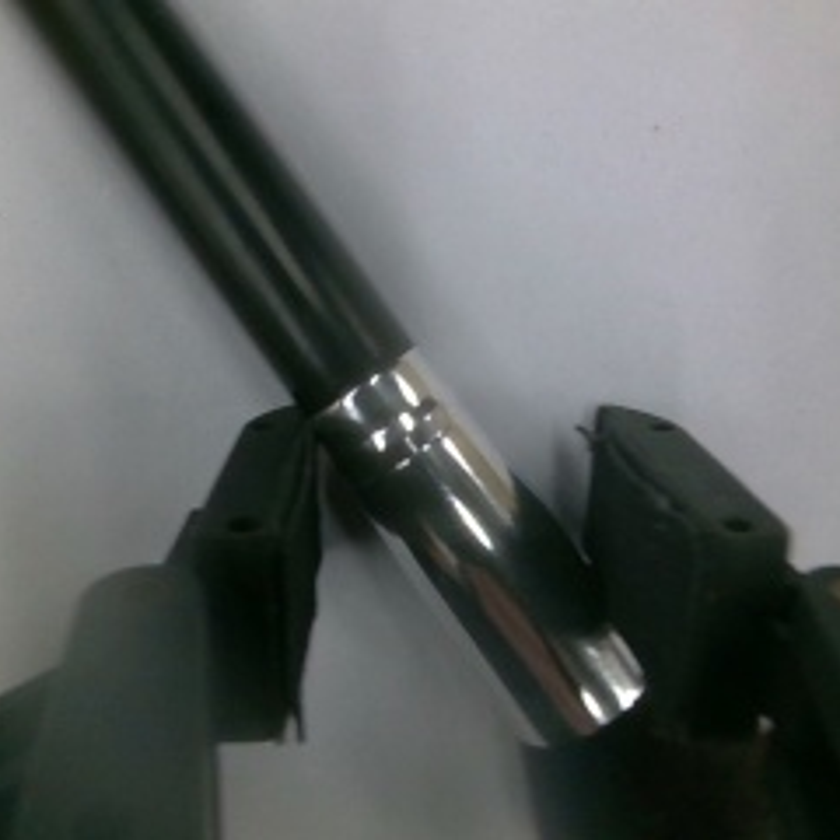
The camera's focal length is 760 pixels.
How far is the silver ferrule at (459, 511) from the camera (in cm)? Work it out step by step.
True size ≈ 4.8 cm
Edges: (366, 384), (611, 720)
Size in pixels = √((611 − 366)² + (720 − 384)²) = 416 px
Depth = focal length × true size ÷ size in pixels = 760 × 4.8 ÷ 416 = 8.8 cm
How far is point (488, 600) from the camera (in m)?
0.094
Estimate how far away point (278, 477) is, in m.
0.076
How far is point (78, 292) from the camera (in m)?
0.106
